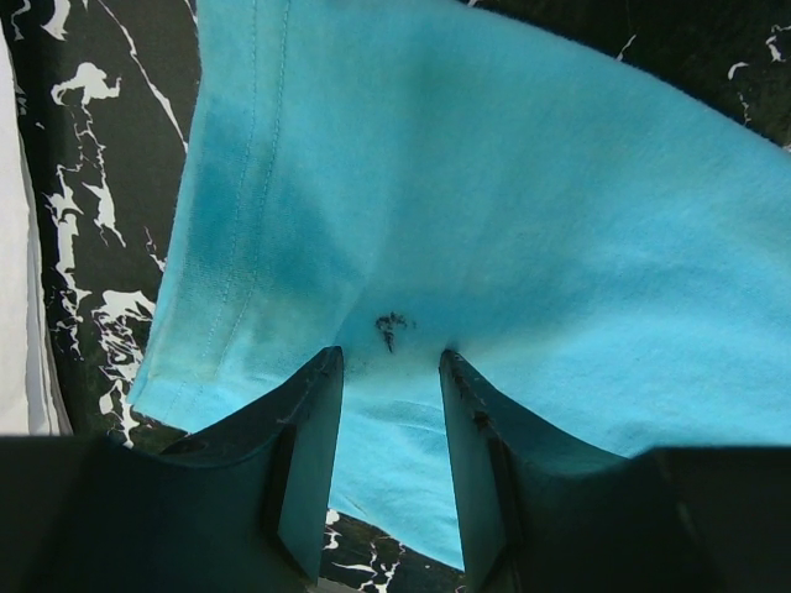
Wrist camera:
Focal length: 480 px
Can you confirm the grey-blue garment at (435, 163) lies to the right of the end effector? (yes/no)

yes

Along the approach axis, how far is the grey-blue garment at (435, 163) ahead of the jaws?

25 millimetres

